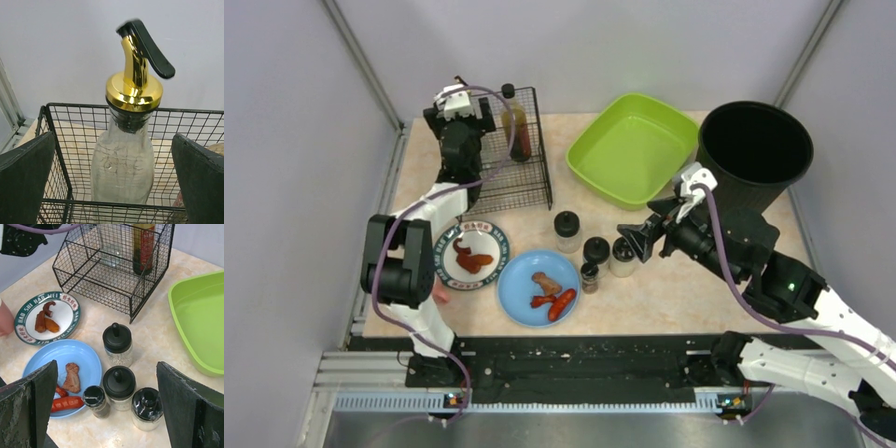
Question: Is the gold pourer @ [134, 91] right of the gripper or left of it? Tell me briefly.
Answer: To bring the tool in line with the gold pourer @ [134, 91], nudge it right.

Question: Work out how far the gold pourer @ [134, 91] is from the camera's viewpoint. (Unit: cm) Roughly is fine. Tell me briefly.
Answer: The gold pourer @ [134, 91] sits 12 cm from the camera.

